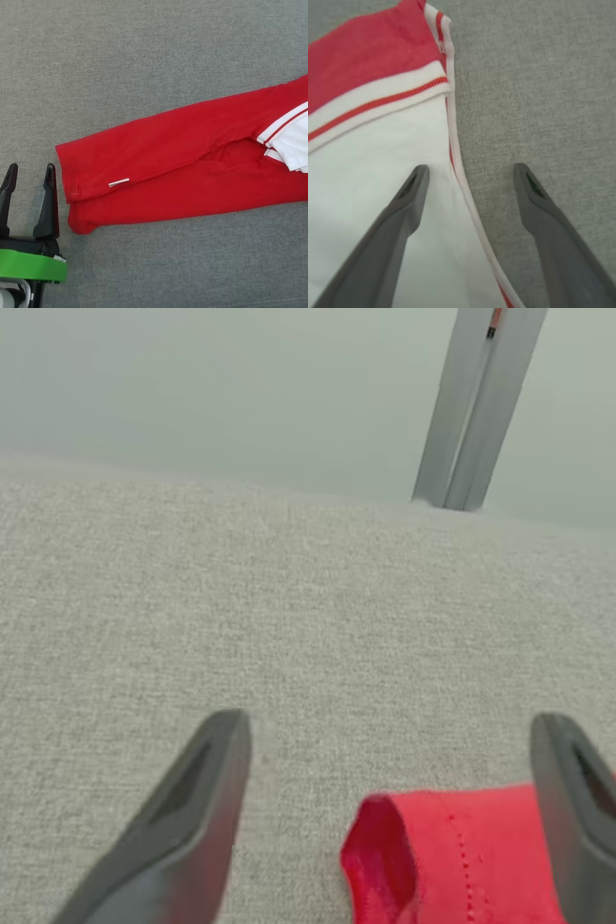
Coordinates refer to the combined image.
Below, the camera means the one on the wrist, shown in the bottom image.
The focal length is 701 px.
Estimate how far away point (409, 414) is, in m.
0.648
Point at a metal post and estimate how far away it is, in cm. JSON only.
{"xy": [492, 363], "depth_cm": 62.9}
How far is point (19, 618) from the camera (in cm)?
23.7
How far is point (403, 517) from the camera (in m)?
0.370
